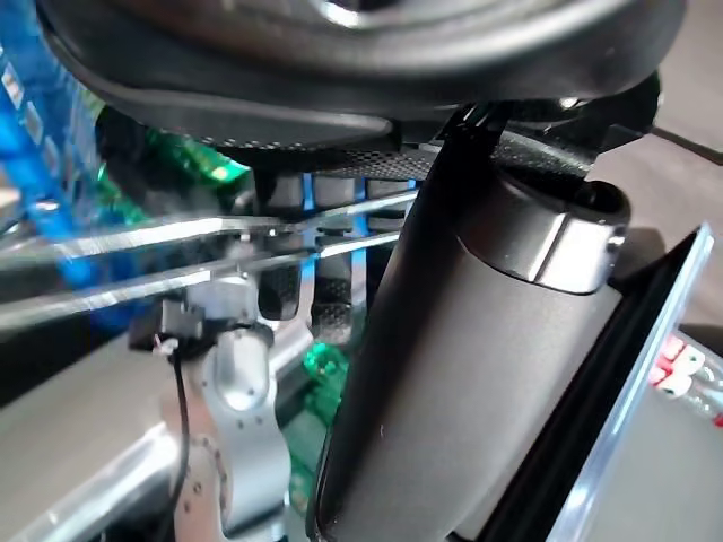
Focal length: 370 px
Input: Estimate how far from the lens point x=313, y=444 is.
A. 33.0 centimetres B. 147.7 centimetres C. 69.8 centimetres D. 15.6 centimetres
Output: C
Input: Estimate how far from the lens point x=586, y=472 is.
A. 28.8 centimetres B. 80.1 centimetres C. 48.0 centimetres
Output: C
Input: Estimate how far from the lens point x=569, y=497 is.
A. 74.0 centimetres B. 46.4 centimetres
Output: B
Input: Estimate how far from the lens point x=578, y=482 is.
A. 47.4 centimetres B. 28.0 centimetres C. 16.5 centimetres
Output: A
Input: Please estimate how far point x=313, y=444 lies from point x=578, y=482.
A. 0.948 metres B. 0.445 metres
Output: B
